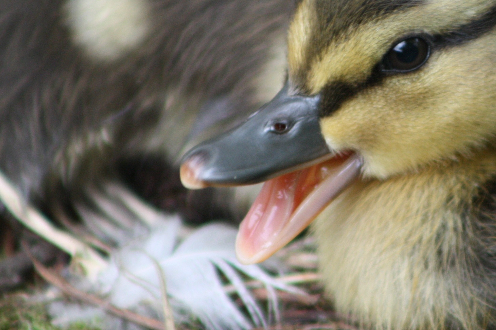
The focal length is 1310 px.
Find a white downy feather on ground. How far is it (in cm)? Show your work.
Location: (181, 274)
Edge pixels: (69, 276), (295, 289)
Size in the image = √((295 - 69)² + (289 - 276)²) = 226 px
Physical size ≈ 3.1 cm
Distance from the camera = focal length · physical size / size in the image = 1310 · 3.1 / 226 = 18.0 cm
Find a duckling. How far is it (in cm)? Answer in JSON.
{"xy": [125, 38], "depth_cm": 19.1}
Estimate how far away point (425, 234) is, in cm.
16.5
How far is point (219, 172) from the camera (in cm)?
15.5
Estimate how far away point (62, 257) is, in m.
0.188
